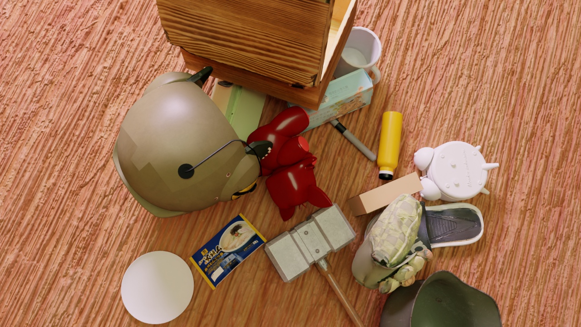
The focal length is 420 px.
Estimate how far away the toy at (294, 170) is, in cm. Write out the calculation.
Opposite edges: (290, 107), (322, 208)
Actual span ≈ 20.5 cm
Span in the image = √((322 - 290)² + (208 - 107)²) = 106 px
Distance = focal length × actual span / span in the image = 420 × 20.5 / 106 = 81.2 cm
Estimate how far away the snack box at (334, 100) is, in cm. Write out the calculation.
Opposite edges: (304, 111), (372, 82)
Actual span ≈ 15.3 cm
Span in the image = √((372 - 304)² + (111 - 82)²) = 74 px
Distance = focal length × actual span / span in the image = 420 × 15.3 / 74 = 86.8 cm
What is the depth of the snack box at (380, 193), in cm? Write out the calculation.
Opposite edges: (351, 209), (420, 180)
Actual span ≈ 15.3 cm
Span in the image = √((420 - 351)² + (209 - 180)²) = 75 px
Distance = focal length × actual span / span in the image = 420 × 15.3 / 75 = 85.7 cm
